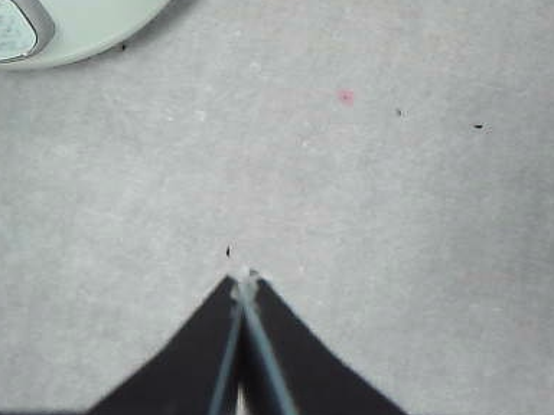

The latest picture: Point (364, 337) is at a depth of 39.4cm.
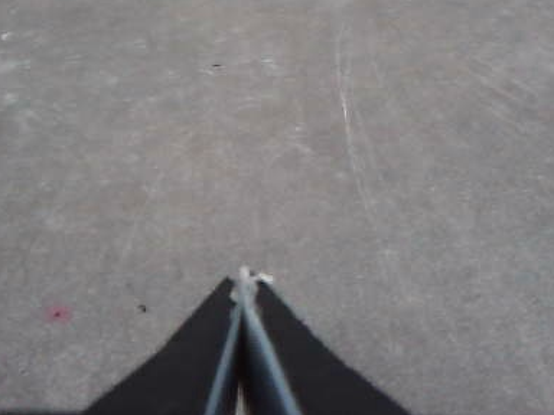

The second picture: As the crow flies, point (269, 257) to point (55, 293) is 10.0cm.
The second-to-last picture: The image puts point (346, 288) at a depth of 40.3cm.
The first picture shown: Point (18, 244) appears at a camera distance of 40.4cm.
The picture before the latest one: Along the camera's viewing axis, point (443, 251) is 41.1cm out.
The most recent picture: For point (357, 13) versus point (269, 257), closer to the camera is point (269, 257).
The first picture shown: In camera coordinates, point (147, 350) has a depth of 38.9cm.
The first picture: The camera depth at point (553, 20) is 46.2cm.
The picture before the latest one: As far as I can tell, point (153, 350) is 38.9cm from the camera.
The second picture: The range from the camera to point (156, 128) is 41.1cm.
